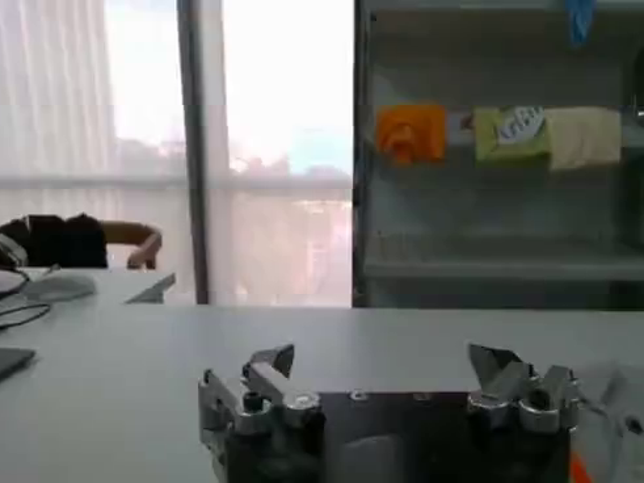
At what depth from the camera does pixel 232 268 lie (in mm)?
1915

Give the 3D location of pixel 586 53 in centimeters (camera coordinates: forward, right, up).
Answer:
(139.4, 89.8, 63.8)

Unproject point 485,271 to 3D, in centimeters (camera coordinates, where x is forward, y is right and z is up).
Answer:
(115.7, 45.2, -8.1)

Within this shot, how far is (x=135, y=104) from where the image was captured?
1880mm

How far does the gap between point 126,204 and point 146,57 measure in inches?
24.44

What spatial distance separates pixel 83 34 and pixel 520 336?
6.742 feet

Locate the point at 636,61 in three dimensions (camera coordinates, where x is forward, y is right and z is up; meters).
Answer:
(1.352, 1.046, 0.600)

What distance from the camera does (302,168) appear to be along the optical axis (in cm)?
178.4

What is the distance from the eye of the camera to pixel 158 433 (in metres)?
0.373

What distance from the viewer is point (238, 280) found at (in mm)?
1919

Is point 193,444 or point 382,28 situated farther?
point 382,28

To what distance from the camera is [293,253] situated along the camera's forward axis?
185.2 centimetres

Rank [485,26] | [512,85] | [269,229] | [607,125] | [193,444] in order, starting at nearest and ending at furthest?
[193,444] < [607,125] < [485,26] < [512,85] < [269,229]

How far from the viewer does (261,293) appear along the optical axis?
1910 mm

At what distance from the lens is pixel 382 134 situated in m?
1.141

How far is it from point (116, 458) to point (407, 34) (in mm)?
1380

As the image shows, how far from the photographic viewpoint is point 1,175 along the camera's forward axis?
2026 millimetres

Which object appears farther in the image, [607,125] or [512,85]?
[512,85]

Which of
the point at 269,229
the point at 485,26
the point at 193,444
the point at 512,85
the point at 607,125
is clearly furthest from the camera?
the point at 269,229

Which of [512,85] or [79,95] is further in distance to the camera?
[79,95]

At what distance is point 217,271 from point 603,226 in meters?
1.544

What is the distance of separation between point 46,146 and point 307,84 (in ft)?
3.878

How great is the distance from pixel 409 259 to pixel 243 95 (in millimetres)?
1014
